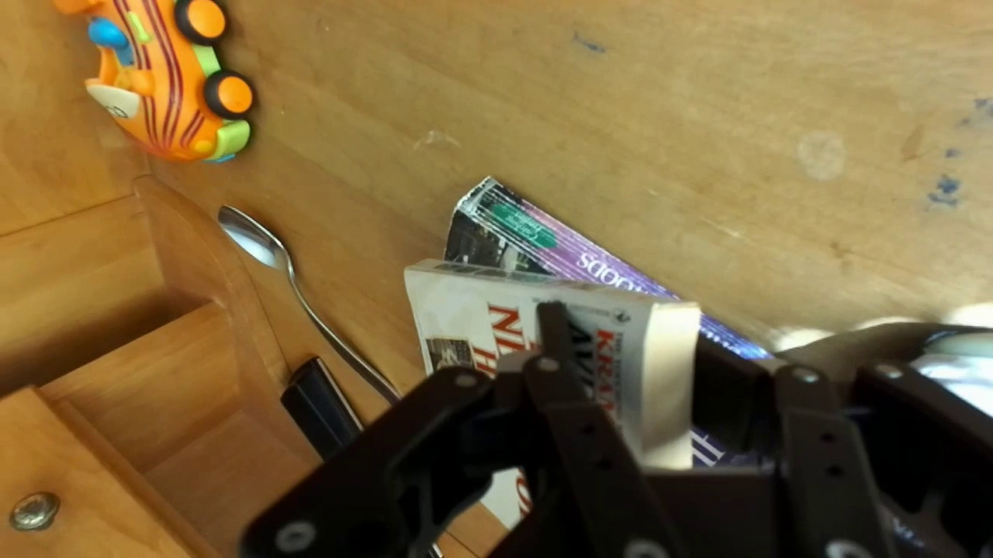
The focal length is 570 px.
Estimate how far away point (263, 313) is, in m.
0.491
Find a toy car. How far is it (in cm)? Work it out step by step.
Location: (167, 78)
Opposite edges: (86, 81), (250, 81)
Apparent size = 250 − 86 = 164 px
Actual size ≈ 10.1 cm
Depth = focal length × actual size / apparent size = 570 × 10.1 / 164 = 35.1 cm
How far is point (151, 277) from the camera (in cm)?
53.9
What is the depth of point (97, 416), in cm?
43.1
